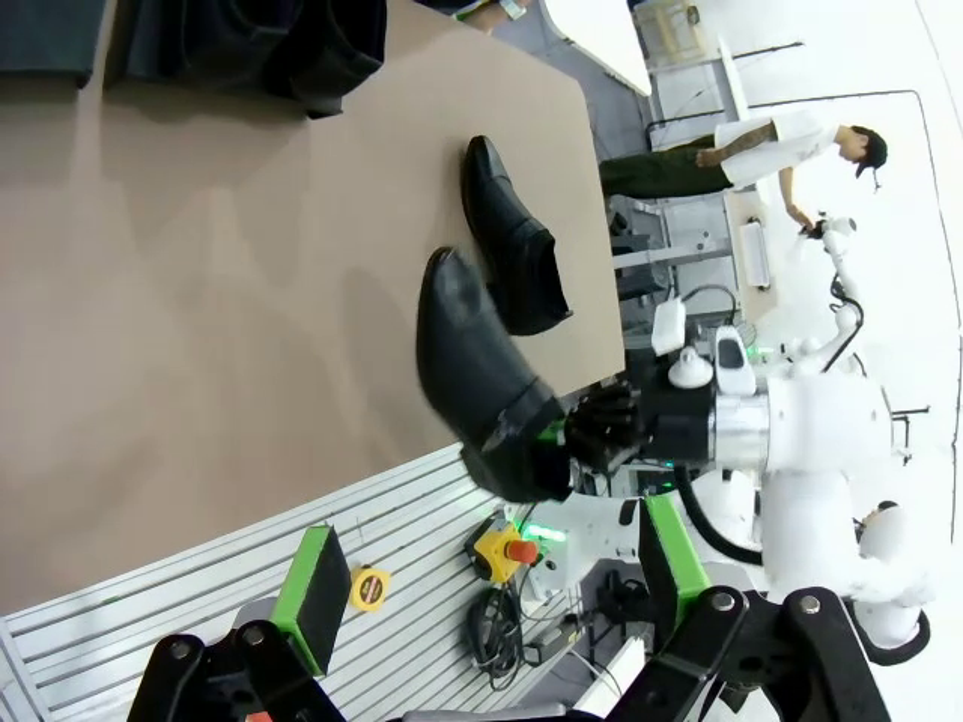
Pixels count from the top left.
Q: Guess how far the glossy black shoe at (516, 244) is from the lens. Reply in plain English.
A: The depth is 26.0 inches.
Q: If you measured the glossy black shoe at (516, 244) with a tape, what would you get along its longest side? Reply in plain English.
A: It comes to about 10.7 inches.
